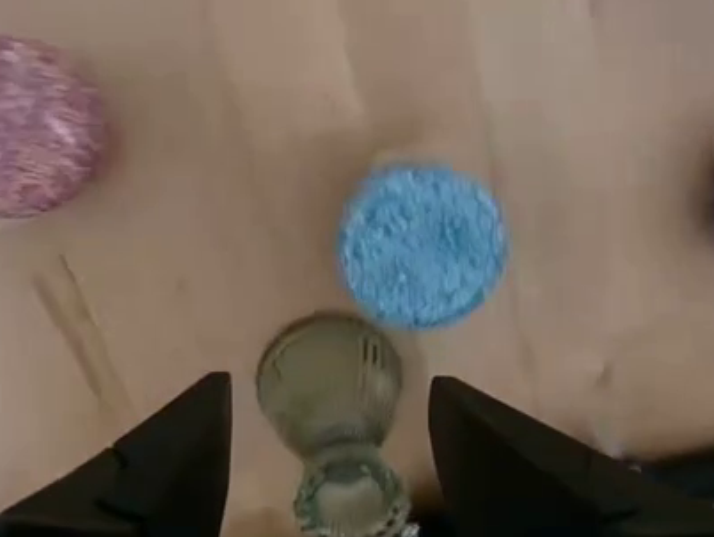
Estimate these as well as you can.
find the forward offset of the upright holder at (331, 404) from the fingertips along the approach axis About 0.119 m, forward only.
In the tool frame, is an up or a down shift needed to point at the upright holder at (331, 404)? You'd move down.
